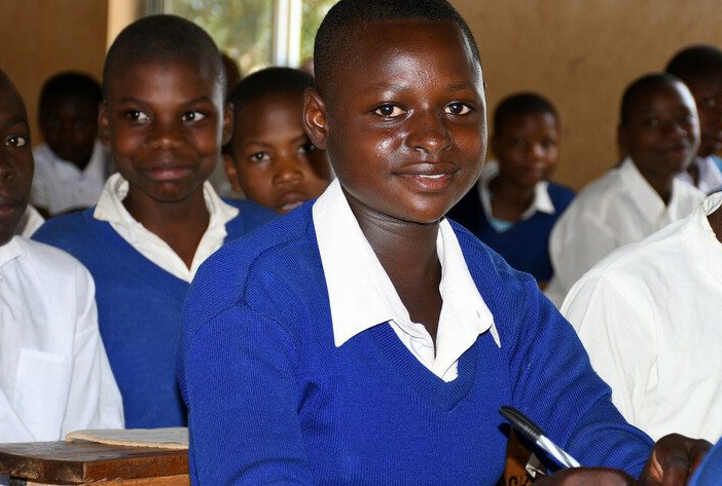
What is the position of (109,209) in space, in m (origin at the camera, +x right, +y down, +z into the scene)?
(-0.60, -0.08, 2.67)

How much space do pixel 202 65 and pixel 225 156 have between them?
639mm

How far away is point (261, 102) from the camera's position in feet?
10.4

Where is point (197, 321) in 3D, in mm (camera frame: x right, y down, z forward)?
(-201, 96, 1387)

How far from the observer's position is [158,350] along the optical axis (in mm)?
2487

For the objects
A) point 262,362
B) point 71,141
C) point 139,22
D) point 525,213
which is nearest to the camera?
point 262,362

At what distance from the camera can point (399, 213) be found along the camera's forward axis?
153 centimetres

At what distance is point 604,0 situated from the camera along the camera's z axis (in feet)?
21.8

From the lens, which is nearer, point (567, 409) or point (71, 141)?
point (567, 409)

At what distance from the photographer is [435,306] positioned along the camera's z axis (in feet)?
5.19

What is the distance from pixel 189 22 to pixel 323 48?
1.42m

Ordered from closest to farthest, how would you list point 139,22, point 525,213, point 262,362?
1. point 262,362
2. point 139,22
3. point 525,213

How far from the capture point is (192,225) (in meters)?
2.76

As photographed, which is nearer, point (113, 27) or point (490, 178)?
point (490, 178)

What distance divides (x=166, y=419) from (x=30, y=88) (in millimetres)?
5868

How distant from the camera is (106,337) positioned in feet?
8.17

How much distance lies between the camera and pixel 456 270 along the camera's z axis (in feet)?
5.20

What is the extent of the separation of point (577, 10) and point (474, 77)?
213 inches

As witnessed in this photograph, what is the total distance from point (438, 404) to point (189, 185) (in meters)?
1.40

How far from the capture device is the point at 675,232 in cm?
194

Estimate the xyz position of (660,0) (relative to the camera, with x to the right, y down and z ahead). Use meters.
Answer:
(1.72, -1.39, 6.52)

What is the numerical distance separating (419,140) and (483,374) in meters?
0.33

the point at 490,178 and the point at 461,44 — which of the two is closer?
the point at 461,44
